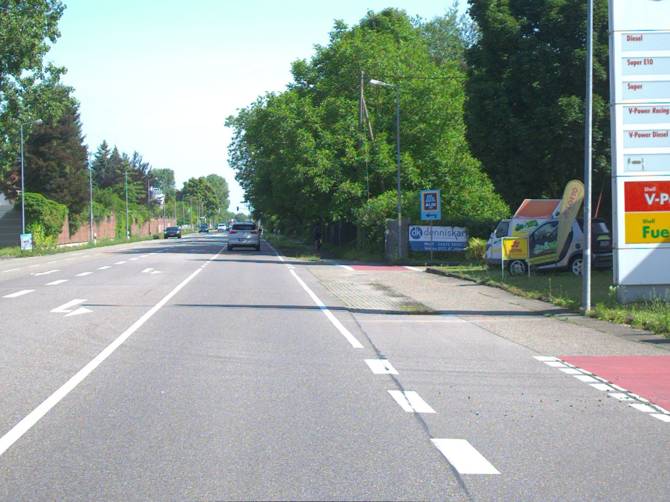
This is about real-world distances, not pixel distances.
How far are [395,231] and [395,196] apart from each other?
1831 millimetres

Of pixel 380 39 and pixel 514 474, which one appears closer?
pixel 514 474

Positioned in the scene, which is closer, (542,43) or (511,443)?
(511,443)

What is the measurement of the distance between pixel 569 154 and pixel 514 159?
246cm

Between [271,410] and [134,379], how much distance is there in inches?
103

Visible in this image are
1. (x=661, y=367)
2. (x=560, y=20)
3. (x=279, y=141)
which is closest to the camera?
(x=661, y=367)

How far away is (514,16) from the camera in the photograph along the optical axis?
178 feet

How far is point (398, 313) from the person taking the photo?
24622 mm

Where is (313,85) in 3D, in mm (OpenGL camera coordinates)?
(-1185, 8834, -76742)

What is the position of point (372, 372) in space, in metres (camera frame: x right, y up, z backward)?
(0.37, -1.22, -14.45)

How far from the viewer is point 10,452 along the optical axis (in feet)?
30.6

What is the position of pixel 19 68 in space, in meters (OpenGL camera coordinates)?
(-17.39, 9.98, -78.56)

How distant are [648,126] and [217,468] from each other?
16.8 meters

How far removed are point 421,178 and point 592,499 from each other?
206ft

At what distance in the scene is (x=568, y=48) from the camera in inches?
2095

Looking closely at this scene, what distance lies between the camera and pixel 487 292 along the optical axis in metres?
31.1

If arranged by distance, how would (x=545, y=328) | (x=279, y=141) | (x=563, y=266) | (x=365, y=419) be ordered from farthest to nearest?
1. (x=279, y=141)
2. (x=563, y=266)
3. (x=545, y=328)
4. (x=365, y=419)

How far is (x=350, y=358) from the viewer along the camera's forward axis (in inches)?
624

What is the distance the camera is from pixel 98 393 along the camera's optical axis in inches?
492

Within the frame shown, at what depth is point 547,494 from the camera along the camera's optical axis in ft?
26.8

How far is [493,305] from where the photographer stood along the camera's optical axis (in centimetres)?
2651

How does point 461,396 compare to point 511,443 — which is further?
point 461,396

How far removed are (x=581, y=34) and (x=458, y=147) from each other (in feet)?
59.8
